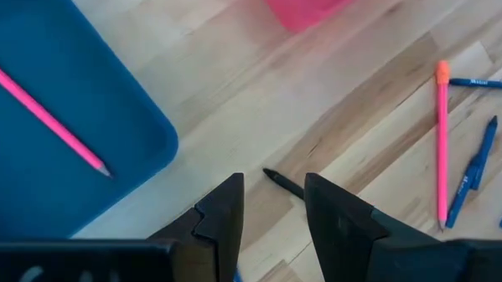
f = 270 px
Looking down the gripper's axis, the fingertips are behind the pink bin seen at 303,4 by 16.3 centimetres.
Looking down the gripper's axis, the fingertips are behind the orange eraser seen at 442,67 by 20.3 centimetres.
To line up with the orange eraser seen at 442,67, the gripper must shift right.
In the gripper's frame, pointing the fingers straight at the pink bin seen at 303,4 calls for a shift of 3.2 centimetres to the right and 8.6 centimetres up.
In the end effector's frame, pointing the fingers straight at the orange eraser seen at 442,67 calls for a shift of 19.2 centimetres to the right and 3.0 centimetres up.
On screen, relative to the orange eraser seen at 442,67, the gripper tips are lower.
